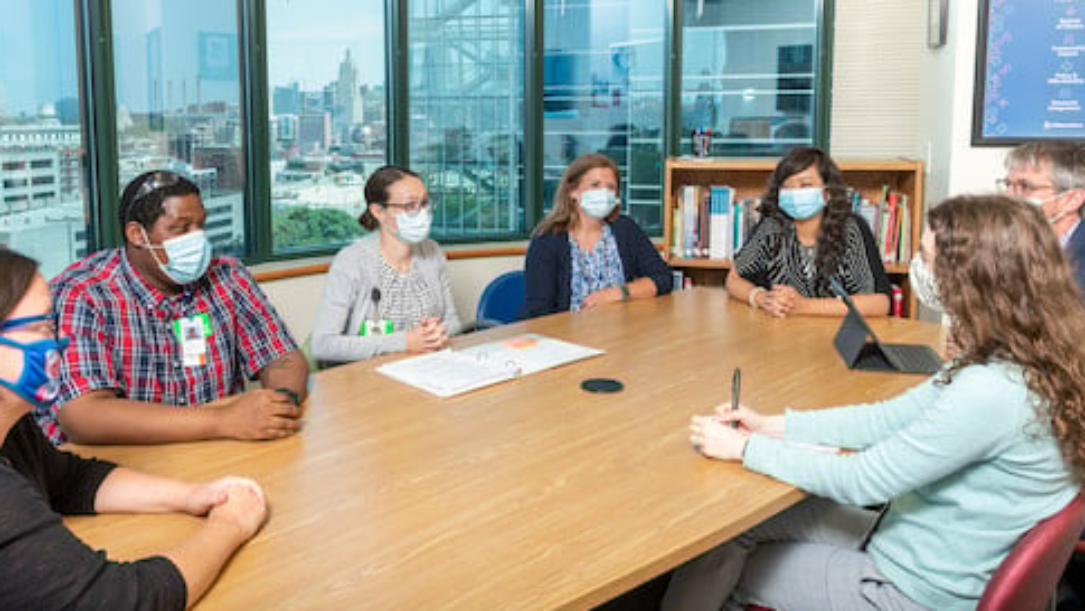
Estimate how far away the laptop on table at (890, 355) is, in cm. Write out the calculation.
Endpoints: (831, 288), (942, 367)
Actual size ≈ 36.4 cm
Apparent size = √((942 − 831)² + (367 − 288)²) = 136 px
Focal length ≈ 940 px
Distance from the camera = focal length × actual size / apparent size = 940 × 36.4 / 136 = 251.6 cm
